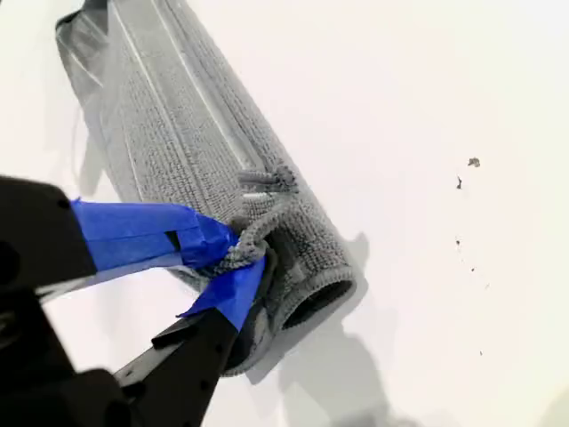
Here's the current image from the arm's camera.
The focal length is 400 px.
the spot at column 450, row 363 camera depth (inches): 5.6
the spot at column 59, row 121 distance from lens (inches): 12.4
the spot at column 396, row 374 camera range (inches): 6.0
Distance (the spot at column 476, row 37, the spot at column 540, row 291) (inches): 3.4
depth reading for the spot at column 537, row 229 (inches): 5.0
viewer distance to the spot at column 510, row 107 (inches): 5.2
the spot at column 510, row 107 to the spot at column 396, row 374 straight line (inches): 4.1
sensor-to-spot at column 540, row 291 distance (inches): 4.9
